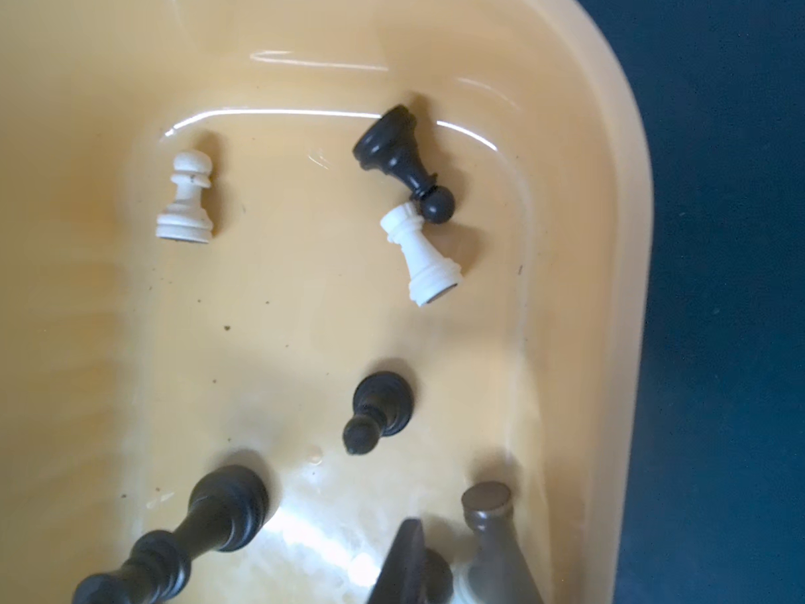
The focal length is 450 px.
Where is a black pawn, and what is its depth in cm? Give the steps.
Location: (385, 394)
Edges: (369, 450), (391, 372)
Size in pixels = sqrt((391 - 369)**2 + (450 - 372)**2) = 81 px
Real size ~ 2.5 cm
Depth = focal length * real size / size in pixels = 450 * 2.5 / 81 = 13.9 cm
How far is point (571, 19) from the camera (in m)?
0.080
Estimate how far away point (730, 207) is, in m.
0.141
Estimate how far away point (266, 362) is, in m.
0.156
